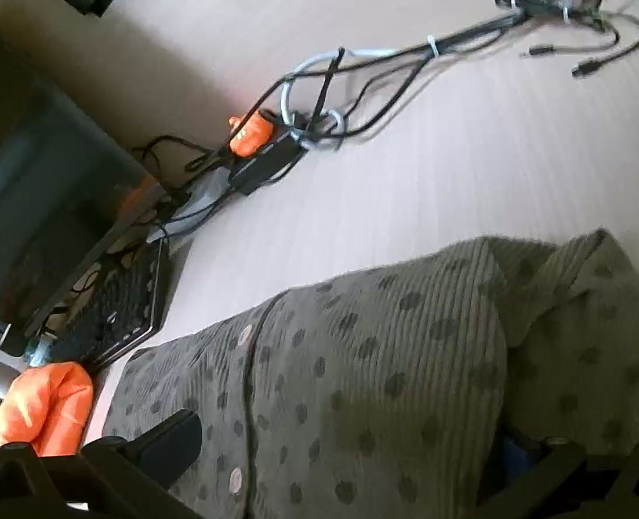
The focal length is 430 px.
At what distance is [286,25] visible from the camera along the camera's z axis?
422 mm

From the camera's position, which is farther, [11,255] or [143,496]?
[11,255]

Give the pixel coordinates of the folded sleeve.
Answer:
[610,339]

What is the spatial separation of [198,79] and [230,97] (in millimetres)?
47

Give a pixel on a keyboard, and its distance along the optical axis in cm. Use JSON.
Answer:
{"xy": [117, 309], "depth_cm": 54.6}

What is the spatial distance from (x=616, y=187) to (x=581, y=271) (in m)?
0.090

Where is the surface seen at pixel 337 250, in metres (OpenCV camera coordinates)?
(0.014, -0.007, 0.341)

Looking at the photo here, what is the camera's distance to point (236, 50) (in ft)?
1.496

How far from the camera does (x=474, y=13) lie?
365mm

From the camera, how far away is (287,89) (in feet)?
1.332

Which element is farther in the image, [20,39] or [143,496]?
[20,39]

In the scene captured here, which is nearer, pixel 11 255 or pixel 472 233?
pixel 472 233

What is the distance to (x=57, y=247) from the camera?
580 millimetres

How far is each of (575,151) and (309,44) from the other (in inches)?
12.28

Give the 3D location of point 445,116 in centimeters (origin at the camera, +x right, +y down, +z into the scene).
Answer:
(10.5, -12.4, 34.8)

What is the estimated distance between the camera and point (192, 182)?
1.984 feet

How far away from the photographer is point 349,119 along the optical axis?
0.463m

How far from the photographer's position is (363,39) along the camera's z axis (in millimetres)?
420

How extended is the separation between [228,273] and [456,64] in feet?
1.031
